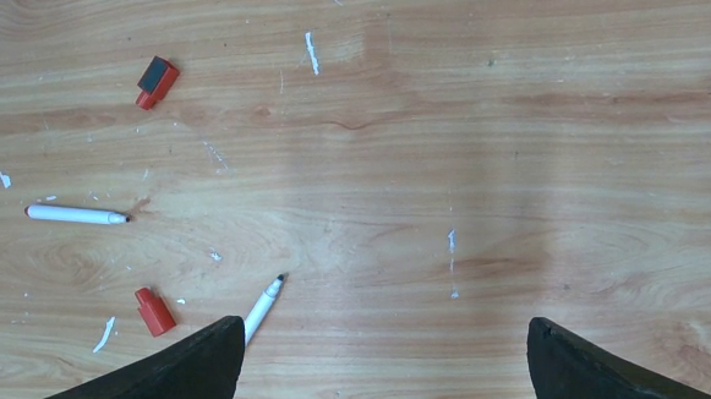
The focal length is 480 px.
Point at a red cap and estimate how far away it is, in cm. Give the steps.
Pixel: (156, 316)
Opposite edges: (142, 289), (165, 331)
Span in pixels = sqrt((165 - 142)^2 + (331 - 289)^2) = 48 px
True span: about 3.3 cm
Distance = focal length * true span / span in pixels = 480 * 3.3 / 48 = 33.0 cm
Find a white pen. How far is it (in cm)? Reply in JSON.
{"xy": [37, 212], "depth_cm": 33.6}
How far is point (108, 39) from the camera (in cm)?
31.7
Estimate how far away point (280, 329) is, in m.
0.317
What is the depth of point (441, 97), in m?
0.278
